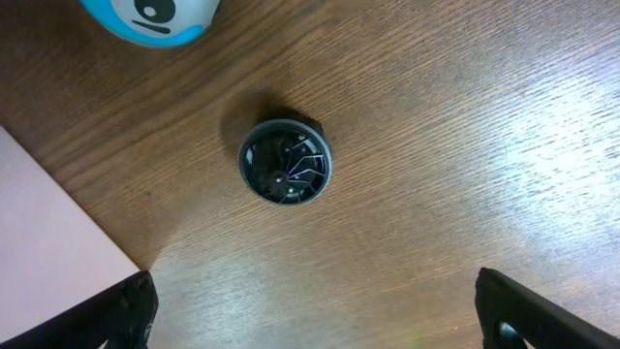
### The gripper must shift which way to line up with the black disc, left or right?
left

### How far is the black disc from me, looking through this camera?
169 millimetres

